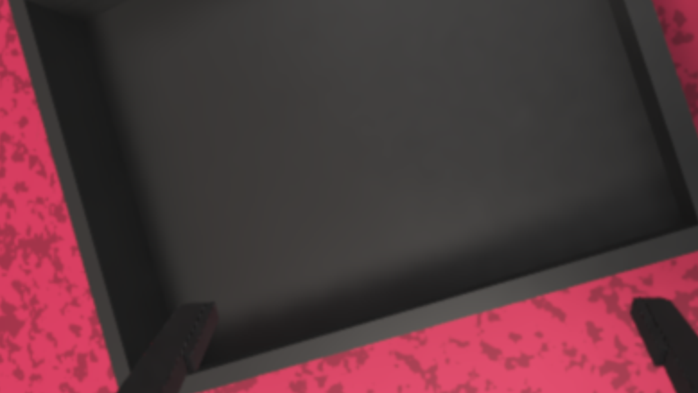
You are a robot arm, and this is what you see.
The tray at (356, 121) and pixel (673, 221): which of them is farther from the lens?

the tray at (356, 121)

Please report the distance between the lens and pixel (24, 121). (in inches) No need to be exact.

around 12 inches

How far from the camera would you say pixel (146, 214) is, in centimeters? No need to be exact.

around 29 centimeters

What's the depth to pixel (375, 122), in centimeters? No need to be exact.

around 25 centimeters

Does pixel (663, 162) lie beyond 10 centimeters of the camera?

yep

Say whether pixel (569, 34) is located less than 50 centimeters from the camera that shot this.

yep

